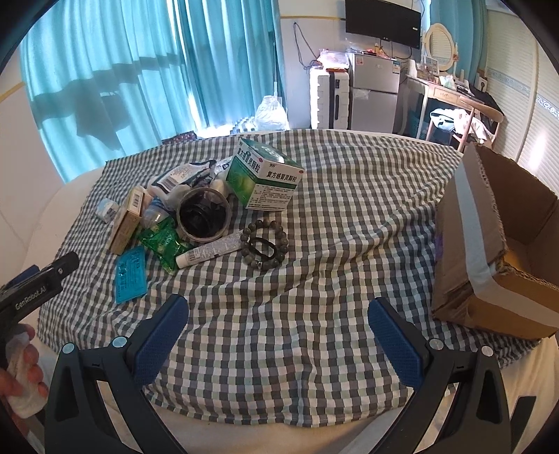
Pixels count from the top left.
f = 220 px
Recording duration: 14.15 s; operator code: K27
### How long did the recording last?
The recording lasted 14.15 s.

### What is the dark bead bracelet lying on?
The checked cloth.

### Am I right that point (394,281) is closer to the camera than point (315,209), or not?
Yes

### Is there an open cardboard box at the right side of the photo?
Yes, there is.

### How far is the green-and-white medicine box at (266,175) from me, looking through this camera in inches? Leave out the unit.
10.0

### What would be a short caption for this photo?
Small items on a checkered bed

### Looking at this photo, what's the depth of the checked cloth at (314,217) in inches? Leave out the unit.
12.9

